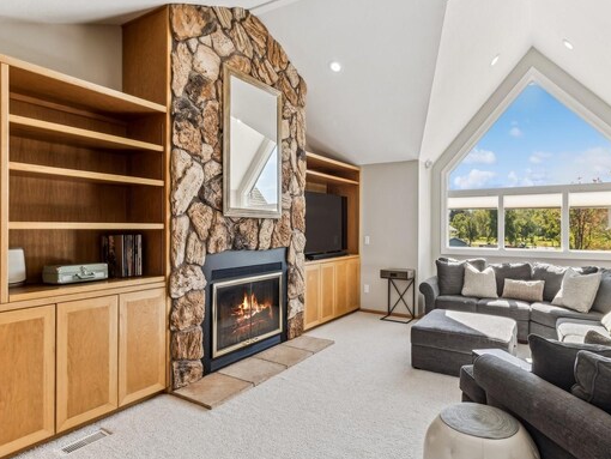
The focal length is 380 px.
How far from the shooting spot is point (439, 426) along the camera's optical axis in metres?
1.65

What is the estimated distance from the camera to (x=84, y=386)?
260cm

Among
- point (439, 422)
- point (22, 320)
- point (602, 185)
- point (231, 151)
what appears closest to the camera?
point (439, 422)

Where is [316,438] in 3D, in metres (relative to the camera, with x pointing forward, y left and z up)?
(2.39, -0.08, -1.36)

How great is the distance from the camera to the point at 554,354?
5.39ft

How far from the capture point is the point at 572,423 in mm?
1359

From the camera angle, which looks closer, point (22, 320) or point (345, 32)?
point (22, 320)

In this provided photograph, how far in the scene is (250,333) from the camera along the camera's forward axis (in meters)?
3.95

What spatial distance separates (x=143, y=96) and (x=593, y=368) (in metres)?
3.53

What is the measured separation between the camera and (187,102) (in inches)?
129

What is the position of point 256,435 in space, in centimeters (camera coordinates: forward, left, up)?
(243, 31, -135)

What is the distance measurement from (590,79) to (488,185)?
1.80 m

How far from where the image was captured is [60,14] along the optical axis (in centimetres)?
295

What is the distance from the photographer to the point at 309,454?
2203 mm

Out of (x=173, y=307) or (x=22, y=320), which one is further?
(x=173, y=307)

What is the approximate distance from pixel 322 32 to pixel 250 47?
756 millimetres

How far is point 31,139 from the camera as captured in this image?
2.85m

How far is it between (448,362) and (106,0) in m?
4.00

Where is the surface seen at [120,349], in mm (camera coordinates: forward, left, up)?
(2793, 1322, -869)

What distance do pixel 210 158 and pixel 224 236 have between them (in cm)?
71

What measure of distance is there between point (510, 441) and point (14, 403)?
2.67 m

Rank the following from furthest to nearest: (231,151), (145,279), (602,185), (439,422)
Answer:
(602,185), (231,151), (145,279), (439,422)

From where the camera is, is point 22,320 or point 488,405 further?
point 22,320
